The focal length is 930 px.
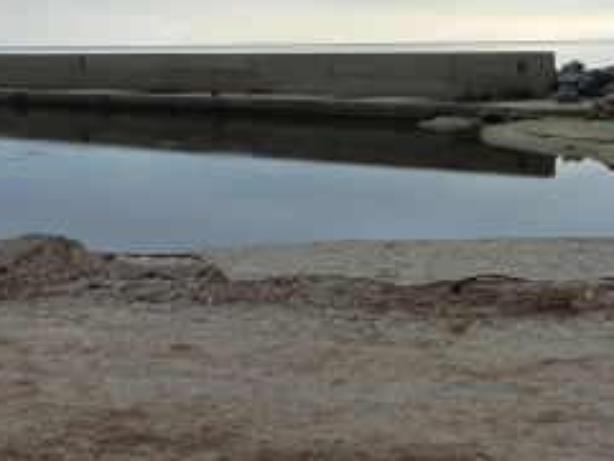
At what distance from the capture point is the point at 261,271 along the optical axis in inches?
322

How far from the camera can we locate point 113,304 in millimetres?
7004

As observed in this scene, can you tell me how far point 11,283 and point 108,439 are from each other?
13.1 feet

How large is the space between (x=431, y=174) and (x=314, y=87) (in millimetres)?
14080

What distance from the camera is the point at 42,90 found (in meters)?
35.1

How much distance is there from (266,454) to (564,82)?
23849 mm

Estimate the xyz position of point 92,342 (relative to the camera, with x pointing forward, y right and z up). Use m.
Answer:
(5.84, -1.23, -0.65)

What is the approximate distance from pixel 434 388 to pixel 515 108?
19.5 meters

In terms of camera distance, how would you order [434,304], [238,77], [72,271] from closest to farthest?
[434,304] → [72,271] → [238,77]

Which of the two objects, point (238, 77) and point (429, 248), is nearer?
point (429, 248)

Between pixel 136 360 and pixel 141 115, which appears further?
pixel 141 115

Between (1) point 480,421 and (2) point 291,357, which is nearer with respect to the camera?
(1) point 480,421

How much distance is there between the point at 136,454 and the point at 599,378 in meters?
2.30

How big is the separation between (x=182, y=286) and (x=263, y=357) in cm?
200

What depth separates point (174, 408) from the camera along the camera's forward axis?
4.45 meters

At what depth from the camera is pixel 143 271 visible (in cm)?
782

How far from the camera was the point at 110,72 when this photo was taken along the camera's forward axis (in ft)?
116

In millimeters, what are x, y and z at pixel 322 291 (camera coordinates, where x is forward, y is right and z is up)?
(6917, 128, -442)

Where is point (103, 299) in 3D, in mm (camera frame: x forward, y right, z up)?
(7163, -1441, -489)

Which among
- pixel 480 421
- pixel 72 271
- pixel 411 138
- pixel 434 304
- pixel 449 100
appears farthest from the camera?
pixel 449 100

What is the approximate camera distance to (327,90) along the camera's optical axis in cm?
2939

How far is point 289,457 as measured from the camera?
3.71 meters

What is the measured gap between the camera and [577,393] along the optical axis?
4437 mm
